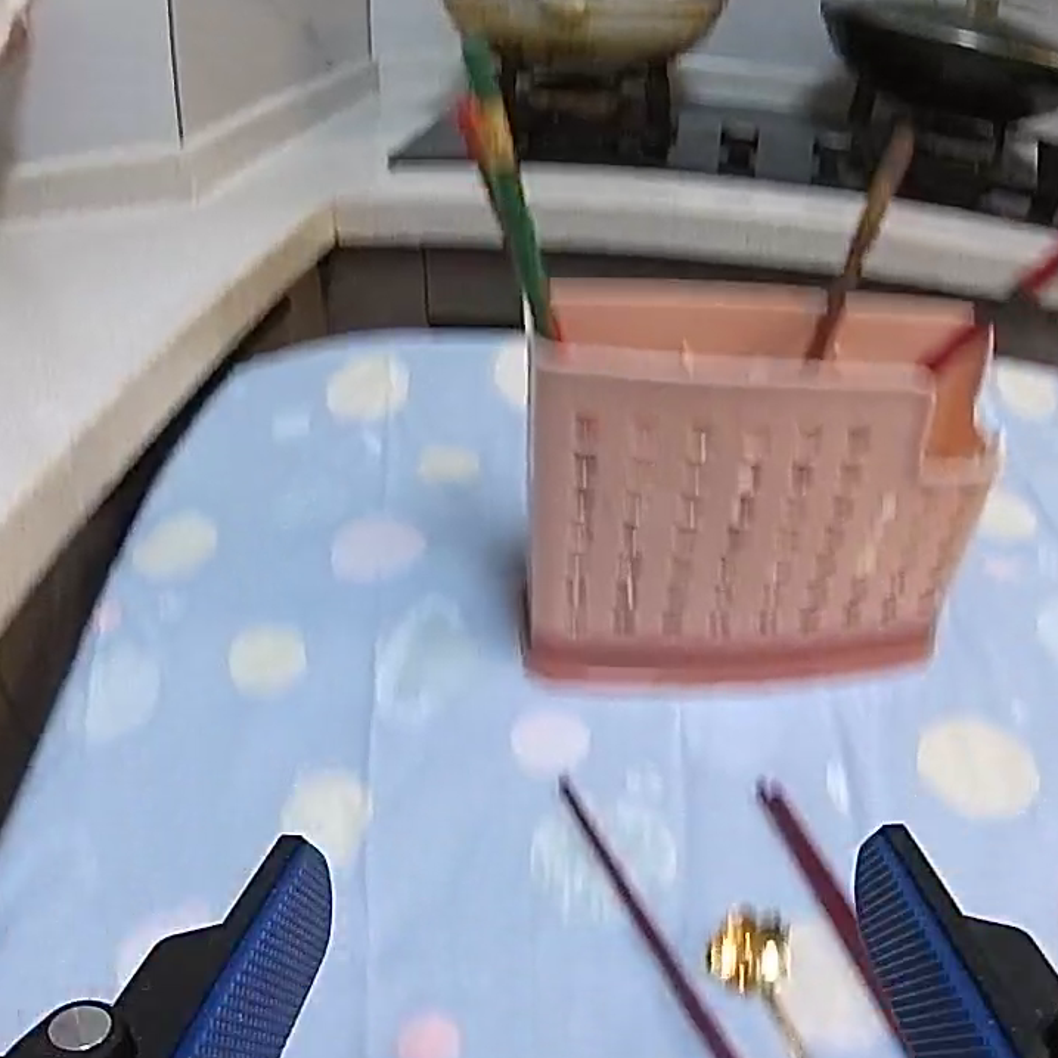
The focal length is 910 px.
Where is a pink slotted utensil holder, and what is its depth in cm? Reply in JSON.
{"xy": [734, 512], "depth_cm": 31.8}
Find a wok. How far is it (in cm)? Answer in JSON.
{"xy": [588, 8], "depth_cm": 74.2}
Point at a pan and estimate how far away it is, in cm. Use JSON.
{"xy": [952, 52], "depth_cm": 74.0}
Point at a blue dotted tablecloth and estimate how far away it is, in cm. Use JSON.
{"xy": [319, 704], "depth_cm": 35.1}
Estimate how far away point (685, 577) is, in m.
0.338
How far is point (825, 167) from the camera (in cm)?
79.4
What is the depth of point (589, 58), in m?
0.807
